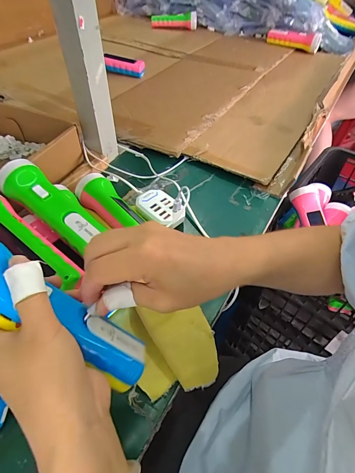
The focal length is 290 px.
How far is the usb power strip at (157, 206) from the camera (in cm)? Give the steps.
Edges: (135, 199), (185, 215)
Physical size ≈ 7.7 cm
Size in the image = √((185 - 135)² + (215 - 199)²) = 52 px
Depth = focal length · physical size / size in the image = 290 · 7.7 / 52 = 42.9 cm
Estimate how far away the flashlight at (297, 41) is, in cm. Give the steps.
Edges: (266, 39), (320, 44)
Physical size ≈ 17.4 cm
Size in the image = √((320 - 266)² + (44 - 39)²) = 54 px
Depth = focal length · physical size / size in the image = 290 · 17.4 / 54 = 93.4 cm
